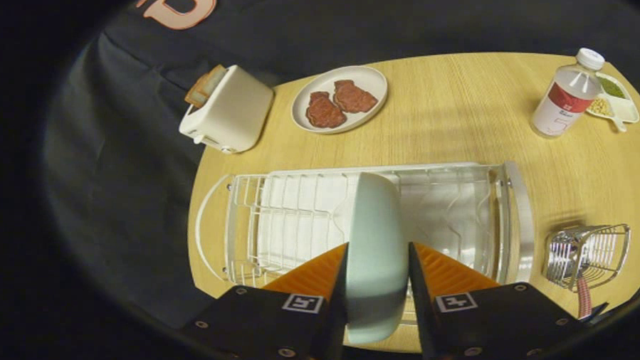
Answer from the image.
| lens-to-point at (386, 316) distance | 0.10 metres |
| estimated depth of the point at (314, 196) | 0.38 metres |
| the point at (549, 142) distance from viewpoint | 0.20 metres |
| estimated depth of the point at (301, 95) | 0.47 metres |
